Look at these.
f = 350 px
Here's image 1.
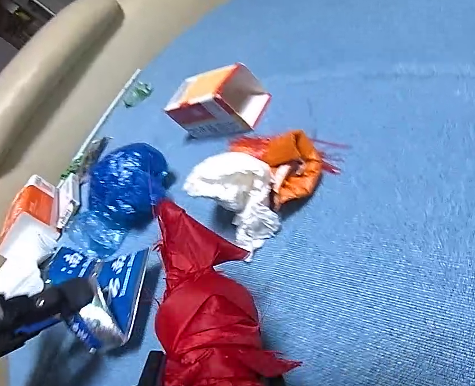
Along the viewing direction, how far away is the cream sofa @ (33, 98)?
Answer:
60.1 cm
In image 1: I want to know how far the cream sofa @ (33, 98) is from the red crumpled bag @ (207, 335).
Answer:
68.2 cm
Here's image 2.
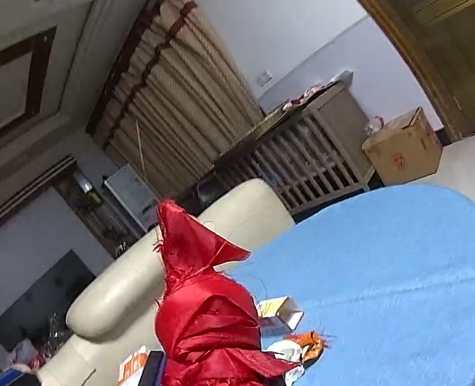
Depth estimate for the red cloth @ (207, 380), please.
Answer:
9.4 cm
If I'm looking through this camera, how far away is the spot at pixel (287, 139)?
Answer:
242.8 cm
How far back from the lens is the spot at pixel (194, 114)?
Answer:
368.3 cm
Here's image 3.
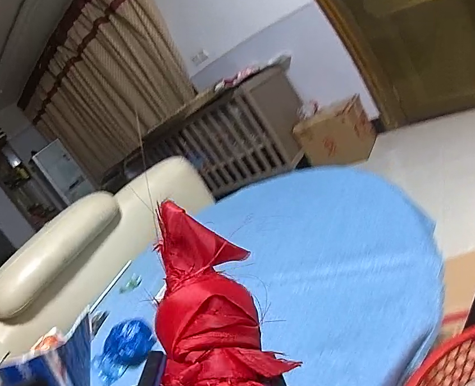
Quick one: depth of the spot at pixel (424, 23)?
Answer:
196.0 cm
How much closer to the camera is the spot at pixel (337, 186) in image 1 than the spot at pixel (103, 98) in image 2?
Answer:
422.3 cm
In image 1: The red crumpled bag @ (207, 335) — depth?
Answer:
10.7 cm
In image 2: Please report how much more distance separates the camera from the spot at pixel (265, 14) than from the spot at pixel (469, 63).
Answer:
71.9 cm
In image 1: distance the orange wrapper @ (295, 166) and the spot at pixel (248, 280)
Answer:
7.5 cm
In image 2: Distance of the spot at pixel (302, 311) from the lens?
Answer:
56.6 cm
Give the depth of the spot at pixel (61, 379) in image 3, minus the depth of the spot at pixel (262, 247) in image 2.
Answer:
-86.8 cm
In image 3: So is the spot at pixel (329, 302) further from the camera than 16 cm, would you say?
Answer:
yes
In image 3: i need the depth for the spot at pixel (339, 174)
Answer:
72.7 cm
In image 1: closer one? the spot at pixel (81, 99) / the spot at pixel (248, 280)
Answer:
the spot at pixel (248, 280)
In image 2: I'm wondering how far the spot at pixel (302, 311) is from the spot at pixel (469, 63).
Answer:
238.2 cm
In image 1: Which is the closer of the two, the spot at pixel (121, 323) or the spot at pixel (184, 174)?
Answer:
the spot at pixel (121, 323)
